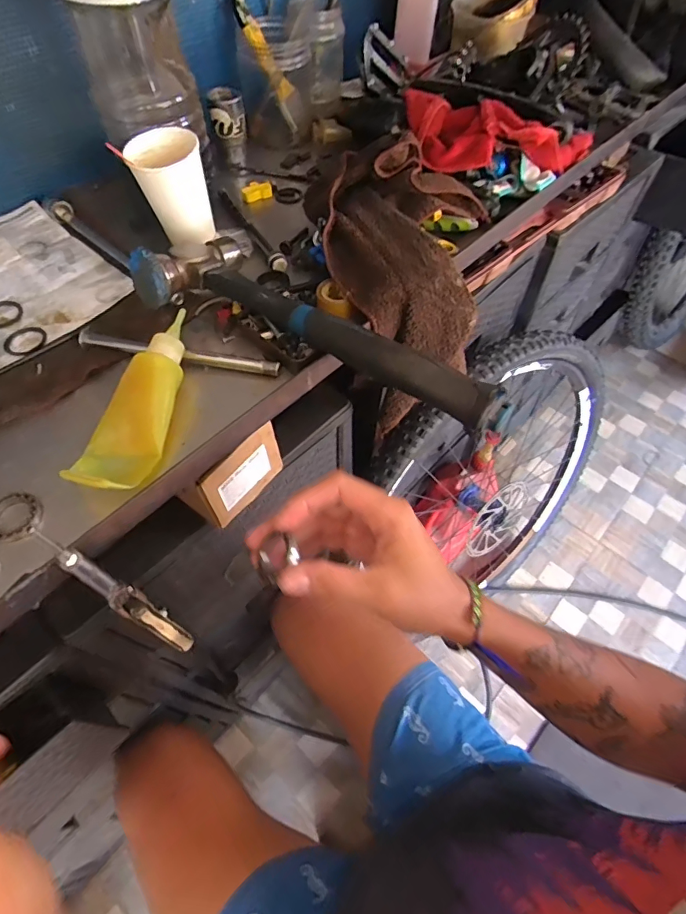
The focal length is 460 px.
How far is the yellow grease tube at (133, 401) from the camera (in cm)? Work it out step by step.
Opposite edges: (184, 308), (74, 483)
Real size ≈ 16.3 cm
Size in the image = √((184 - 74)² + (483 - 308)²) = 207 px
Depth = focal length × real size / size in the image = 460 × 16.3 / 207 = 36.2 cm
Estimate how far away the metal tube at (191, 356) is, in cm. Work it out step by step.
Opposite edges: (78, 336), (279, 371)
Real size ≈ 18.1 cm
Size in the image = √((279 - 78)² + (371 - 336)²) = 204 px
Depth = focal length × real size / size in the image = 460 × 18.1 / 204 = 40.8 cm
